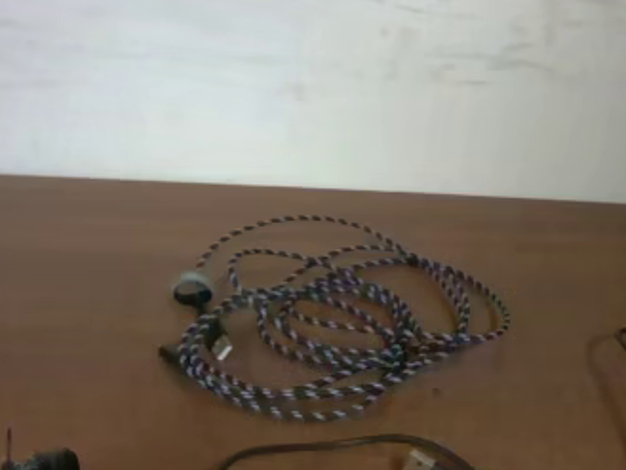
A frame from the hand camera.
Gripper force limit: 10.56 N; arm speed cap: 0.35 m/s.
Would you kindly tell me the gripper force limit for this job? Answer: 10.56 N
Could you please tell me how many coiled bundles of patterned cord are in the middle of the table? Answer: One
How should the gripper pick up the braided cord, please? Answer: Grasp several loops together and lift slowly to avoid snagging.
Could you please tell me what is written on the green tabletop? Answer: The tabletop is actually brown, and no writing is visible on it.
dist point [29, 396] to point [493, 191]? Roughly is fine. Spell it out. Answer: Forty-four centimetres
Tell me the distance between the camera and point [265, 78]. Roughly is fine. Spell it out. Answer: Fifty-nine centimetres
Need the closer of point [18, 56] and the coil at [337, 330] to the camera. Answer: The coil at [337, 330]
